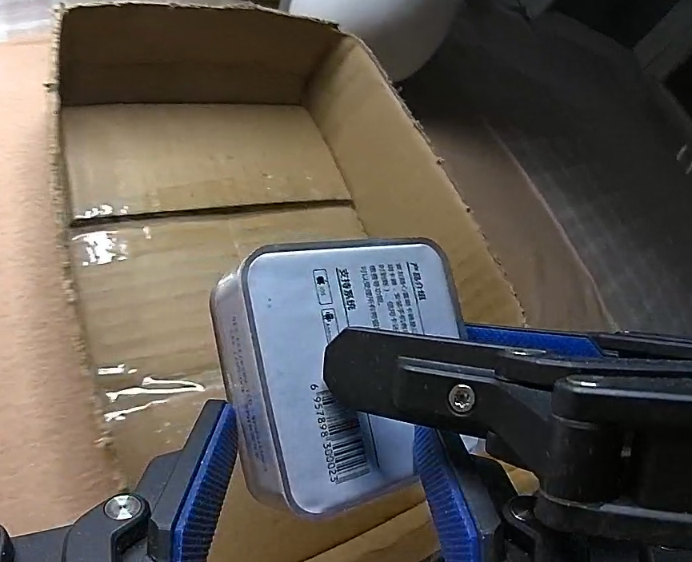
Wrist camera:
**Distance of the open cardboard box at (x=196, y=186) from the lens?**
around 9.3 inches

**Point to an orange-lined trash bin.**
orange-lined trash bin not found

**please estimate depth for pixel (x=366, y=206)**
around 10.6 inches

